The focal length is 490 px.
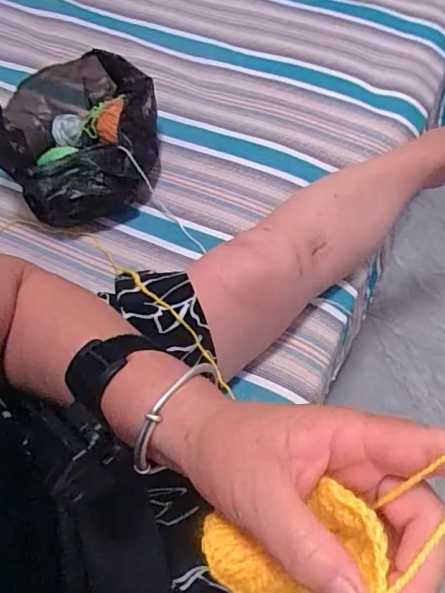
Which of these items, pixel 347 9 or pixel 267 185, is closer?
pixel 267 185

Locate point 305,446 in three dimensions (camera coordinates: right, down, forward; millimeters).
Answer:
(33, 60, 191)

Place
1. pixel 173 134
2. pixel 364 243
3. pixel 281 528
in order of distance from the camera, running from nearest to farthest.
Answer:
pixel 281 528, pixel 364 243, pixel 173 134

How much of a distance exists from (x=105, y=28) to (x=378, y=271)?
0.671 meters

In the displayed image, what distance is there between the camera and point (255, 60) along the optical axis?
0.836m

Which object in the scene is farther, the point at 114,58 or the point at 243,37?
the point at 243,37

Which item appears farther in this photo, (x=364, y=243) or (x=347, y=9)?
(x=347, y=9)

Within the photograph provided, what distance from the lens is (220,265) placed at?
0.510m

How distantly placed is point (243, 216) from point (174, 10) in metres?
0.511

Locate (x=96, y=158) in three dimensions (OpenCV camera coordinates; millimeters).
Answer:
(-167, -182, 671)

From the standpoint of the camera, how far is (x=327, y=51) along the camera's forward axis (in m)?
0.829

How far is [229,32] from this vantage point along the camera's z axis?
0.885 metres

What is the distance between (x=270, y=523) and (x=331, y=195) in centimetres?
47.4

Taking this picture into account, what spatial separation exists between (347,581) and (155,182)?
25.10 inches

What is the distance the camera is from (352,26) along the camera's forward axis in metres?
0.846

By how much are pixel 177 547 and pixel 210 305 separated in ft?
0.818

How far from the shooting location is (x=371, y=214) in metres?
0.601

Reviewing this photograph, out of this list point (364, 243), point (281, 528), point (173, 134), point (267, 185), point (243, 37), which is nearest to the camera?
point (281, 528)

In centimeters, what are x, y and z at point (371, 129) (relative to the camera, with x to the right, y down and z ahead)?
(22.3, -24.8, 73.7)

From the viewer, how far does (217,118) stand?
0.788 metres

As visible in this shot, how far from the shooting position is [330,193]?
1.925 feet

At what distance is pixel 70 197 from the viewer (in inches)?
25.41

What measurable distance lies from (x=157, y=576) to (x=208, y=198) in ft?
1.594
